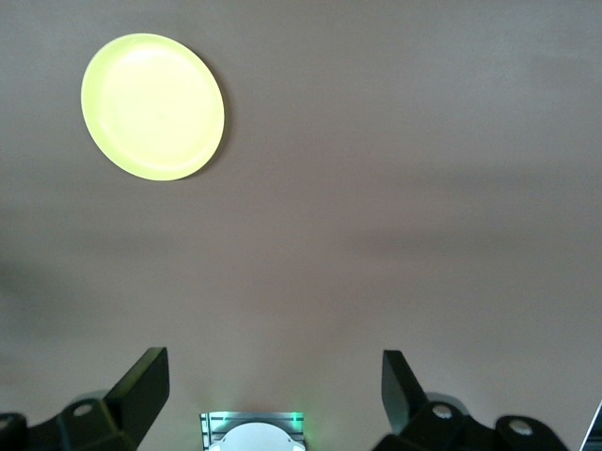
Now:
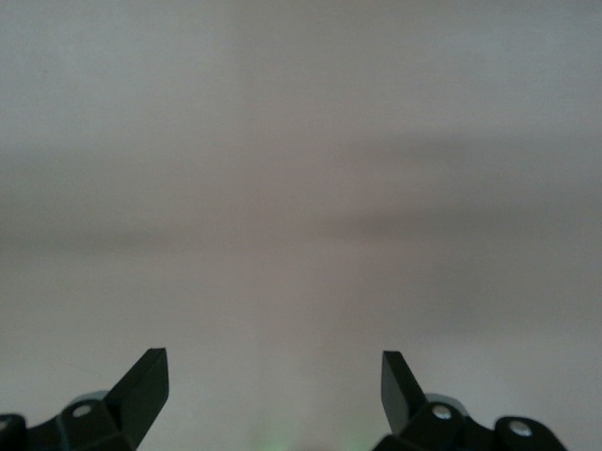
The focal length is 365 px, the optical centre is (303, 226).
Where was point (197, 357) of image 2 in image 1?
[138, 306]
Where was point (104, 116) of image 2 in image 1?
[48, 63]
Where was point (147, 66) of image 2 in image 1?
[87, 18]
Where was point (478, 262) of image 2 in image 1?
[403, 223]
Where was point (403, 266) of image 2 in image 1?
[332, 223]
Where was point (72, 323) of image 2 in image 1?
[19, 267]
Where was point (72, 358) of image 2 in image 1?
[19, 302]
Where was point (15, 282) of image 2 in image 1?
out of view
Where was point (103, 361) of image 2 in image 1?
[49, 306]
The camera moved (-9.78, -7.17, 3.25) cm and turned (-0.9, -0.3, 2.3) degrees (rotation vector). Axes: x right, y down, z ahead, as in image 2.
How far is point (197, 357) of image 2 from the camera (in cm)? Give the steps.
Match in image 1: (138, 306)
Lens distortion: small
Without the rotation = (138, 306) rotated by (0.9, 0.3, -2.3) degrees = (144, 306)
Parallax in x = 144 - 197 = -53 px
Pixels from centre = 144 - 303 = -159 px
Depth = (focal length * move right - pixels from centre * move ahead) / parallax = (365 * (-9.78) - (-159) * 3.25) / (-53) = (-3569.7 - (-516.75)) / (-53) = -3052.95 / (-53) = 57.6 cm
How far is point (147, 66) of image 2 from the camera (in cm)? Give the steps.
Match in image 1: (87, 18)
Lens distortion: small
Without the rotation = (87, 18) rotated by (0.9, 0.3, -2.3) degrees = (79, 20)
Parallax in x = 79 - 147 = -68 px
Pixels from centre = 79 - 303 = -224 px
Depth = (focal length * move right - pixels from centre * move ahead) / parallax = (365 * (-9.78) - (-224) * 3.25) / (-68) = (-3569.7 - (-728)) / (-68) = -2841.7 / (-68) = 41.8 cm
